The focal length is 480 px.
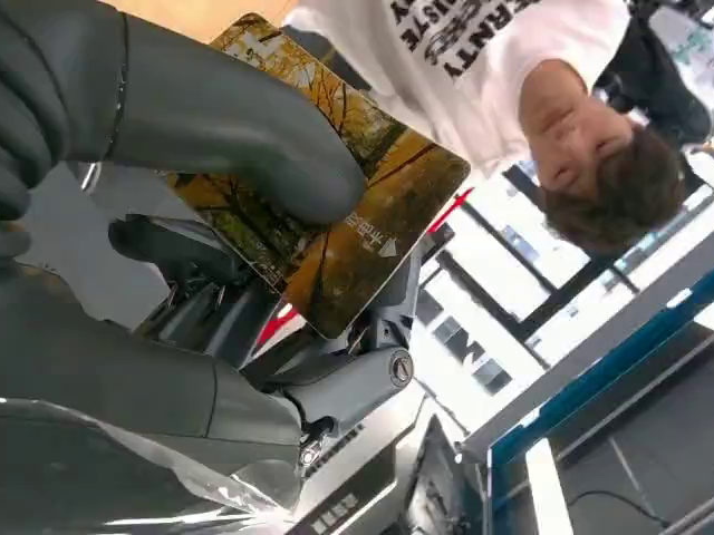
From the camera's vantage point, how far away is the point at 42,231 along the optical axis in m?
1.139

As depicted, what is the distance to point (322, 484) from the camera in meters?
5.074

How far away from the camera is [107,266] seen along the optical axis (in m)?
1.174

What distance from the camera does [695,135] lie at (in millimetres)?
1604

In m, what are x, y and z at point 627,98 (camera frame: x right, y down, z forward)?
(0.970, -0.606, 1.721)

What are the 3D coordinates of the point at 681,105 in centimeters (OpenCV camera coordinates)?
(107.0, -53.6, 158.2)

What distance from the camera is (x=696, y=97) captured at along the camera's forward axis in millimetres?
1550

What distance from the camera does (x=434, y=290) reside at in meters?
5.432

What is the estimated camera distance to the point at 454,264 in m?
5.406

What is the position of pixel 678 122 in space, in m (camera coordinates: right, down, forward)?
(1.087, -0.492, 1.618)

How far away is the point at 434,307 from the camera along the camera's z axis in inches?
213.64

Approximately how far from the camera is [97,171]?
1787 millimetres
